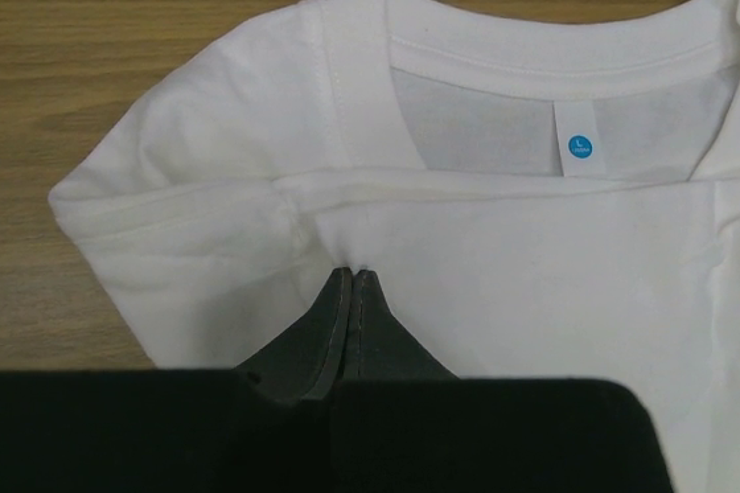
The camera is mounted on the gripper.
Operator: Which side of the image, left or right, is nearer to the small blue label seen at [580, 148]?
Robot: right
Operator: For someone standing in front of the camera and facing it, is the white t-shirt seen at [566, 198] to their left or right?
Robot: left
Operator: Swinging the camera left or right would put the small blue label seen at [580, 148] farther from the centre of view. Which is it?
Robot: left
Operator: Suppose the arm on whichever side of the frame is closer handles the white t-shirt seen at [566, 198]. Is that the left-side arm?
Robot: no
